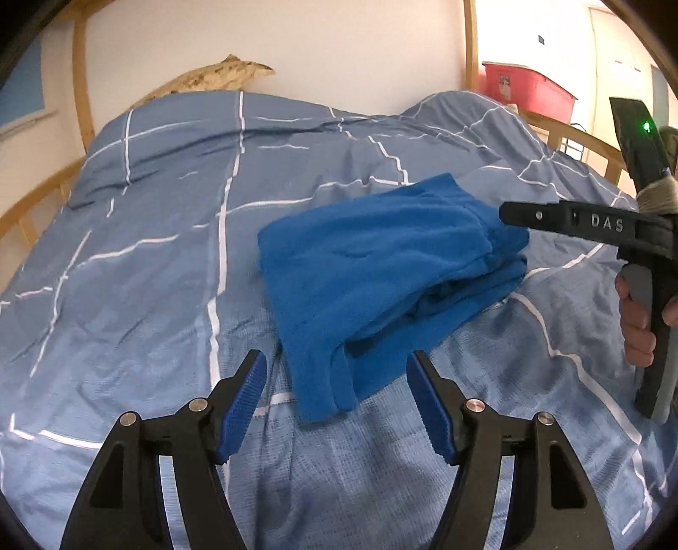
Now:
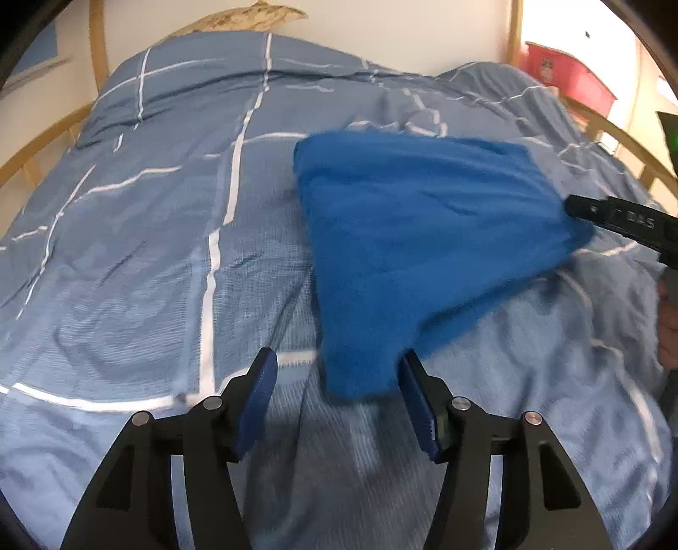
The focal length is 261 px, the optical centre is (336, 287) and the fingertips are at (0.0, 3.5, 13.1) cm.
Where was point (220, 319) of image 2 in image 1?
[225, 373]
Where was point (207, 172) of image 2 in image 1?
[198, 243]
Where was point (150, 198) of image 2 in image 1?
[150, 268]
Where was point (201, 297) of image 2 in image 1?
[208, 356]
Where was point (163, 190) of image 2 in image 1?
[161, 260]
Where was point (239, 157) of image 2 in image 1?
[224, 228]
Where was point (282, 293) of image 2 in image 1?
[271, 350]
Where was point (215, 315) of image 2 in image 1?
[220, 370]
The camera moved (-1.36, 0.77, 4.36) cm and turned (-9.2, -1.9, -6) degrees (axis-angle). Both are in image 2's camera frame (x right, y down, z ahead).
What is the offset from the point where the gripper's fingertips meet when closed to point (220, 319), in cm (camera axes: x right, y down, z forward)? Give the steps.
Match in image 1: (225, 373)
Lens distortion: too large to triangulate
Estimated depth ≈ 13.8 cm
Right of the camera ≈ -6.6 cm
Down from the camera ≈ 1.8 cm
Offset = (right, down, depth) − fingertips = (-6.6, 1.8, 13.8) − (0.0, 3.5, 13.1) = (-6.6, -1.7, 0.7) cm
Would the fingertips close on that exact spot? no
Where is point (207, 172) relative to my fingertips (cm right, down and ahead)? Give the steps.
Match in image 1: (198, 243)
Lens distortion: too large to triangulate
Estimated depth ≈ 23.7 cm
Right of the camera ≈ -13.9 cm
Down from the camera ≈ -12.4 cm
Offset = (right, down, depth) − fingertips = (-13.9, -12.4, 23.7) − (0.0, 3.5, 13.1) = (-13.9, -15.9, 10.6) cm
Would the fingertips close on that exact spot? no
